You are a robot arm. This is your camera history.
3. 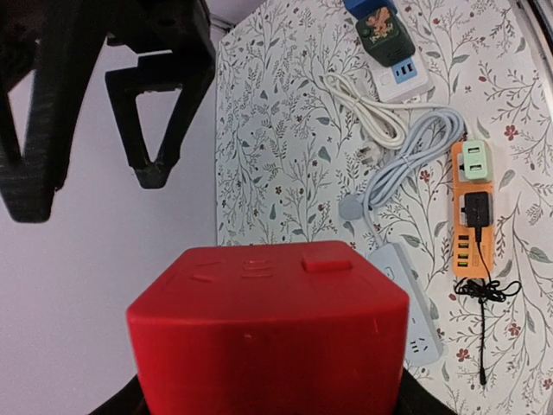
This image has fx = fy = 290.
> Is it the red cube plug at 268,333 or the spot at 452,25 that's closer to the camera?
The red cube plug at 268,333 is the nearer one.
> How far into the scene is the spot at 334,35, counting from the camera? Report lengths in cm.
It's about 47.4 centimeters away.
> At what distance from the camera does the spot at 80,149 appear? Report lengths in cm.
Somewhere near 53.0 centimeters.
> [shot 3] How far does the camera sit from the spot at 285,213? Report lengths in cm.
55.2 centimeters, roughly.
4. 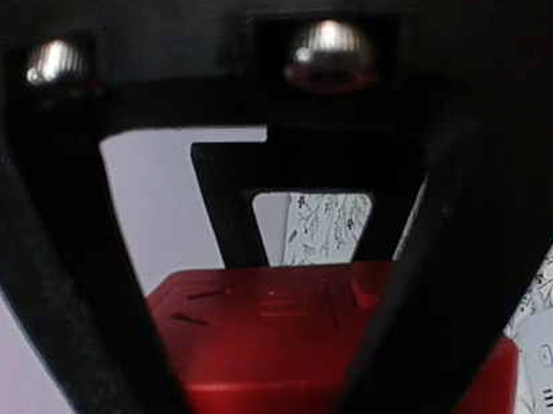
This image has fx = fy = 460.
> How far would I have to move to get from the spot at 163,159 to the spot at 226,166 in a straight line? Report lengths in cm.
Looks like 54.3 centimeters.
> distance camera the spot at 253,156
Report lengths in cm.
Its depth is about 12.7 centimeters.
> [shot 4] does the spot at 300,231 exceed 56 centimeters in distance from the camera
Yep.
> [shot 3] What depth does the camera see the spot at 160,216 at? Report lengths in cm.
Maybe 64.3 centimeters.
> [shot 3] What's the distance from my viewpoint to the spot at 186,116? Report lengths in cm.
It's roughly 15.7 centimeters from the lens.
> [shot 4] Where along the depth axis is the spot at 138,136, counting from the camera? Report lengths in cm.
62.7 centimeters or so.
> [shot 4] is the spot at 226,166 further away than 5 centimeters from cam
Yep.
